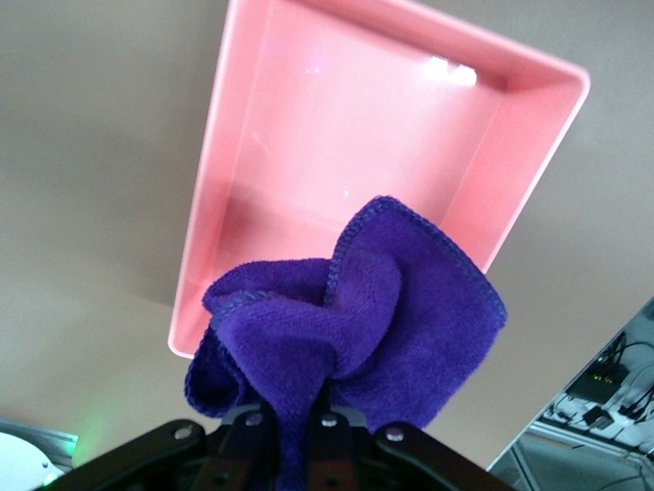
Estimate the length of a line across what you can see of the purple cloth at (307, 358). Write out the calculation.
Real span ≈ 12.3 cm
Endpoints: (202, 414), (479, 269)
Apparent span = √((479 − 202)² + (414 − 269)²) = 313 px
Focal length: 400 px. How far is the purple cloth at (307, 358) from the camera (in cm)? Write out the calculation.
Distance = focal length × real span / apparent span = 400 × 12.3 / 313 = 15.7 cm
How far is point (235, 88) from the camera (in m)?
0.296
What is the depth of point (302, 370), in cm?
13.2
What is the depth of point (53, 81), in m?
0.345
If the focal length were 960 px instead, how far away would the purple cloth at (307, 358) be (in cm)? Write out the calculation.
Distance = focal length × real span / apparent span = 960 × 12.3 / 313 = 37.7 cm
